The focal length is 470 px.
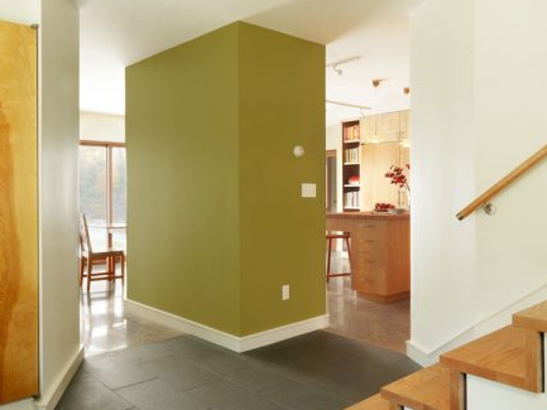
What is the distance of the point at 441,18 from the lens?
3057 millimetres

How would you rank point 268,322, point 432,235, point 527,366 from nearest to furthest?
point 527,366 → point 432,235 → point 268,322

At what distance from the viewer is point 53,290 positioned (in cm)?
283

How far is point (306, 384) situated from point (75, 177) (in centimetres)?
208

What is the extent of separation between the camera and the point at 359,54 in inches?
182

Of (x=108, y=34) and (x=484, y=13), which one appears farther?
(x=108, y=34)

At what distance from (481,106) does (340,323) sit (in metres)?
2.42

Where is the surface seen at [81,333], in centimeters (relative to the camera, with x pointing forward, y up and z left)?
(420, -112, 167)

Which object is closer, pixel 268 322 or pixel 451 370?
pixel 451 370

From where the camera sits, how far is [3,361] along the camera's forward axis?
248 centimetres

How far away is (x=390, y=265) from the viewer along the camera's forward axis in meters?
5.11

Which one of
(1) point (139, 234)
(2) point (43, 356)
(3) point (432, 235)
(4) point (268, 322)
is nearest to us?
(2) point (43, 356)

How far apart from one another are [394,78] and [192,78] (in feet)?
8.96

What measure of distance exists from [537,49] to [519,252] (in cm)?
111

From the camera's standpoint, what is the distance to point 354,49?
4440 mm

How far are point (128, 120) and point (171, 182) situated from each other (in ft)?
3.37

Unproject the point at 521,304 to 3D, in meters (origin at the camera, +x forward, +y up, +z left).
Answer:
(2.53, -0.54, -1.35)

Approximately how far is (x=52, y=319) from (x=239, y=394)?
1.17m

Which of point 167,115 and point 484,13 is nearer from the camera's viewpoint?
point 484,13

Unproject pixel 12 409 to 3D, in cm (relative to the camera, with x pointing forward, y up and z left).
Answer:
(254, -107, 137)

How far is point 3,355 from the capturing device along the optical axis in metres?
2.48

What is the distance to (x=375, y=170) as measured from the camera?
27.0 feet

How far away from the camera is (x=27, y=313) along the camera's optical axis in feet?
8.40
